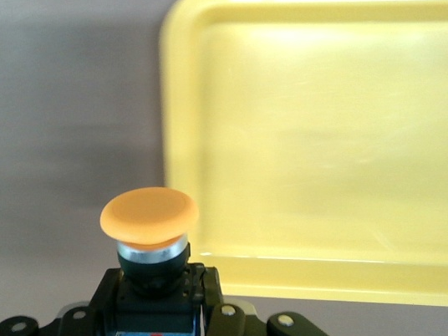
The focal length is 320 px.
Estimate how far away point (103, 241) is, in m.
0.333
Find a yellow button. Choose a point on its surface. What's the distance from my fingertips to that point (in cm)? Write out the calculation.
Where the fingertips would meet: at (161, 284), depth: about 16.4 cm
Yellow button: at (145, 216), depth: about 12.3 cm
Forward = object depth - fingertip depth = 12.3 - 16.4 = -4.1 cm
Right of the fingertips: about -0.3 cm
Down from the fingertips: about -4.1 cm
Straight-line distance = sqrt(forward^2 + right^2 + down^2) = sqrt((-4.1)^2 + (-0.3)^2 + (-4.1)^2) = 5.8 cm
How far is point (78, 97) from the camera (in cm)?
27.5
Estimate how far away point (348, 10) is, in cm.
21.8
